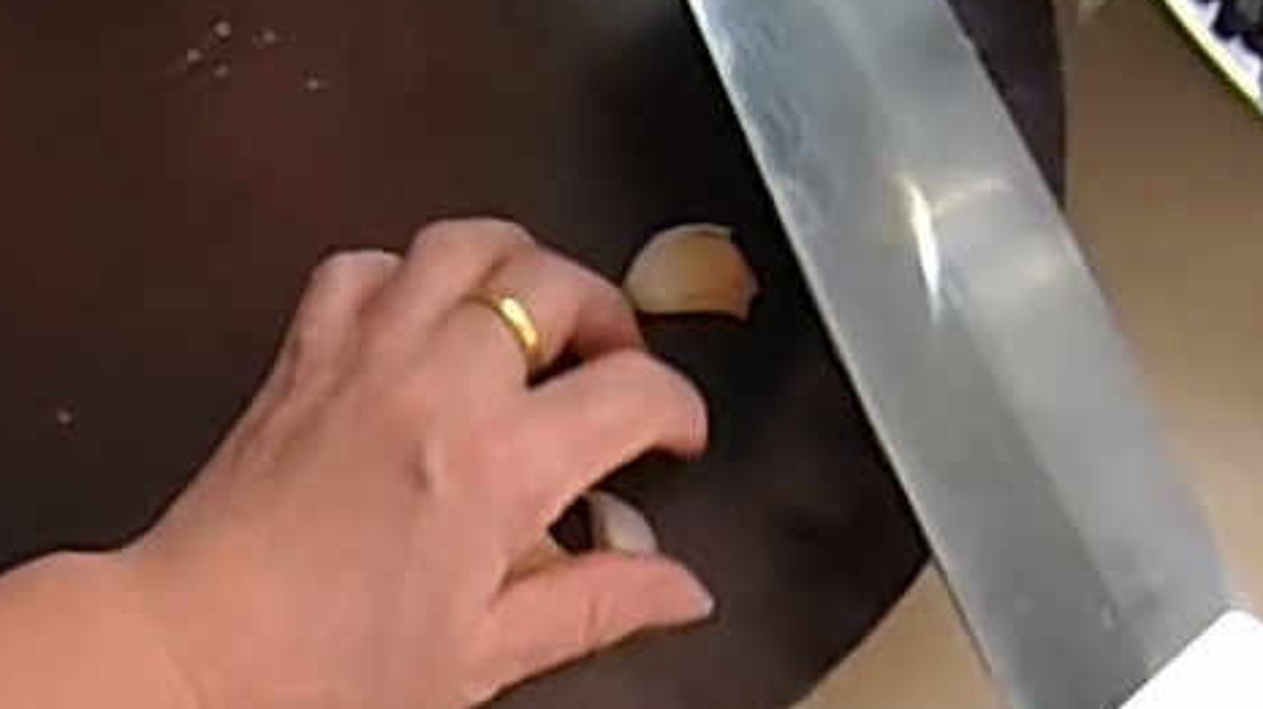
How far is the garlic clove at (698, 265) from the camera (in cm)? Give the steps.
Opposite edges: (623, 279), (756, 279)
Real span ≈ 3.3 cm
Span in pixels = 756 − 623 = 133 px
Focal length ≈ 1720 px
Distance = focal length × real span / span in pixels = 1720 × 3.3 / 133 = 42.7 cm
